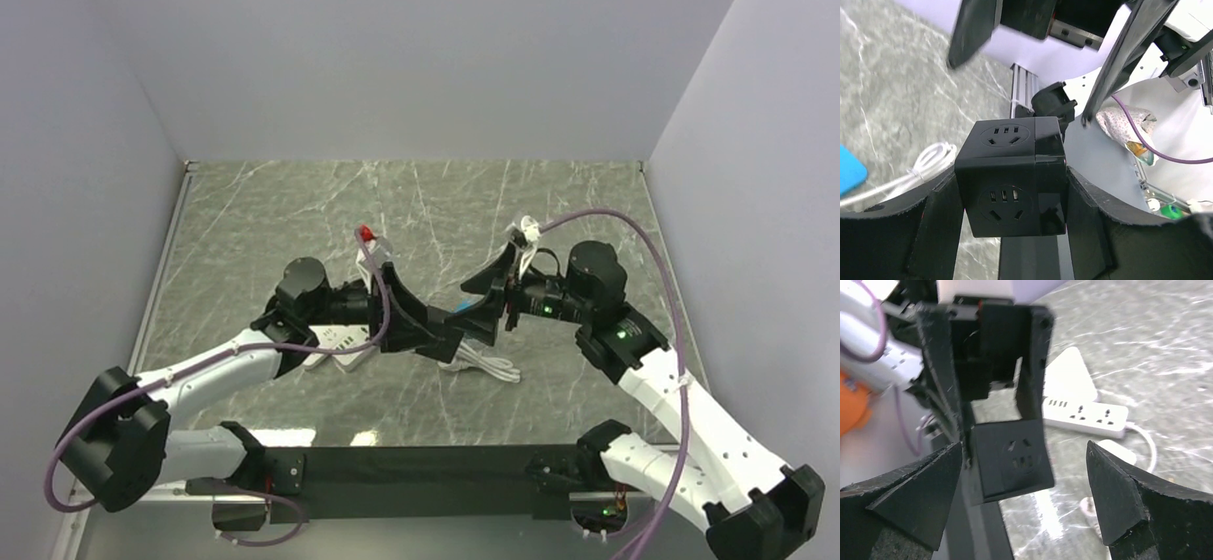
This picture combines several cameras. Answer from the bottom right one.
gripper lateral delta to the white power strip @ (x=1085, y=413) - right: 103 millimeters
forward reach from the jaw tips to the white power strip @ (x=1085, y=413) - 195 millimeters
